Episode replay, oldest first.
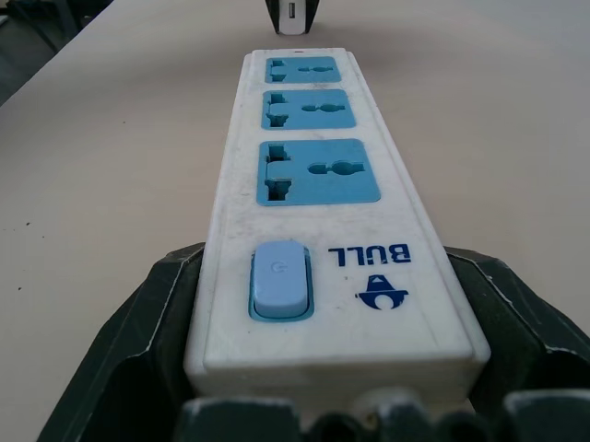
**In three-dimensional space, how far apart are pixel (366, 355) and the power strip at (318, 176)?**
5.4 cm

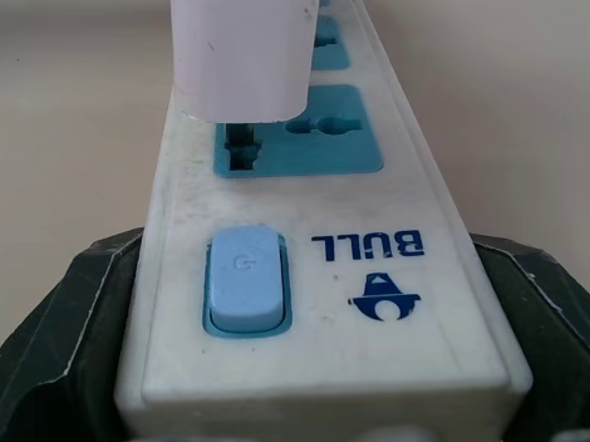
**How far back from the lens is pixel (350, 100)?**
11.0 cm

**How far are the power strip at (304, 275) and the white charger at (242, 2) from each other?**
4.0 cm

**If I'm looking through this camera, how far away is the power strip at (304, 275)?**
7.6 cm

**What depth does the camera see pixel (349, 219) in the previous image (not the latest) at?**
8.8 cm

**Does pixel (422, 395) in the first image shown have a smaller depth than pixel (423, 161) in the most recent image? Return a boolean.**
true

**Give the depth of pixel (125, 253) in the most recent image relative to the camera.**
7.7 cm

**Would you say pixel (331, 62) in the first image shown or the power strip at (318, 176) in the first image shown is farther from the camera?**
pixel (331, 62) in the first image shown

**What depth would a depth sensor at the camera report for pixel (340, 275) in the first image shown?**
7.6 cm

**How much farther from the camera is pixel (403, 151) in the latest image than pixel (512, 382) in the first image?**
3.7 cm

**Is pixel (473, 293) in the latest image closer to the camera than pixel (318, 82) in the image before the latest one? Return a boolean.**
true

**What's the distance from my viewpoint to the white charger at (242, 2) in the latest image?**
6.6 cm

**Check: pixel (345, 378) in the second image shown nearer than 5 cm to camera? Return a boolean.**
false

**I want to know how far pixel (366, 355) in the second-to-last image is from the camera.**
6.4 cm

